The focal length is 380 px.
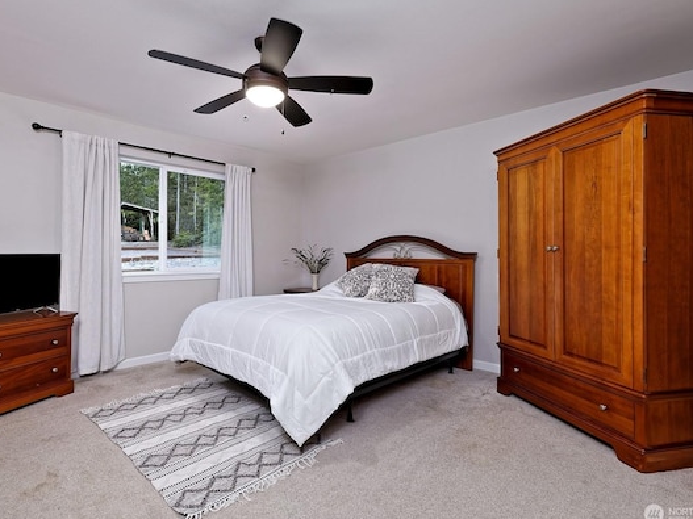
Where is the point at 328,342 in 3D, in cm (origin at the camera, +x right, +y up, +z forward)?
(-13, -52, 239)

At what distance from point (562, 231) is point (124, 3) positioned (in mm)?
3036

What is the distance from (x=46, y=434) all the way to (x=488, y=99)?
4.22m

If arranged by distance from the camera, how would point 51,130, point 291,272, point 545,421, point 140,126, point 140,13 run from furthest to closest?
point 291,272
point 140,126
point 51,130
point 545,421
point 140,13

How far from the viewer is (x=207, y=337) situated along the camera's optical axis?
2.96 meters

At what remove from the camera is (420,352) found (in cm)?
311

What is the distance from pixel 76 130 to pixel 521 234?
13.5ft

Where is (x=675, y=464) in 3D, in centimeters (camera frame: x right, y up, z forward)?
(178, -112, 219)

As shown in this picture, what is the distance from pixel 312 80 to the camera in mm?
2171

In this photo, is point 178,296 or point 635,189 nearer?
point 635,189

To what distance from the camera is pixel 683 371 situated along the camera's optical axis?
227 centimetres

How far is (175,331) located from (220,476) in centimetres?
261

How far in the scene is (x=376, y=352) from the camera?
8.85 feet

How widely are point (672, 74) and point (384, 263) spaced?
2940 mm

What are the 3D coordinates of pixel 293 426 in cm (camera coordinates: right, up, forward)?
(-31, -97, 219)

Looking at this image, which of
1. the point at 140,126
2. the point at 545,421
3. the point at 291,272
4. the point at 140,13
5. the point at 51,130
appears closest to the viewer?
the point at 140,13

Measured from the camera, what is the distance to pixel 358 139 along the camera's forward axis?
455 cm

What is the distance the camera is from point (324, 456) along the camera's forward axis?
7.26ft

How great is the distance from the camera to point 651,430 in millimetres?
2198

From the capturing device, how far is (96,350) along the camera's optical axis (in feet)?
11.4

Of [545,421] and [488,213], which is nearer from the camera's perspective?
[545,421]

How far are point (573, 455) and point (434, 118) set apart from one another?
303cm

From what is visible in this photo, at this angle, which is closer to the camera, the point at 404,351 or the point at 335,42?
the point at 335,42
